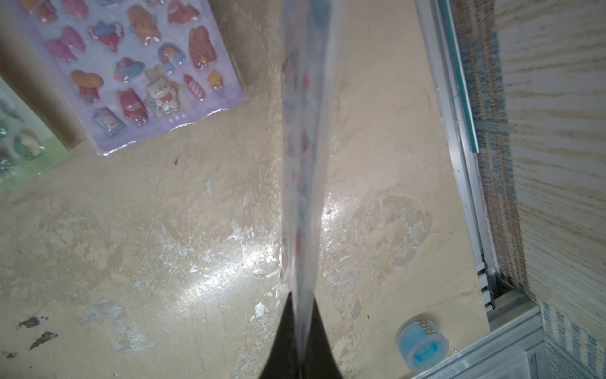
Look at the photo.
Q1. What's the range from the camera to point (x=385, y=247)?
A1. 20.3 centimetres

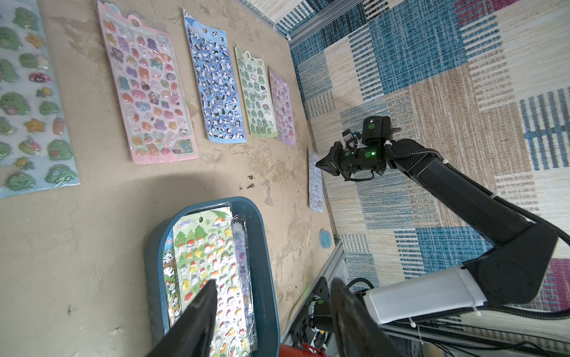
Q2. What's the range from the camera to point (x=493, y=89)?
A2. 48.6 centimetres

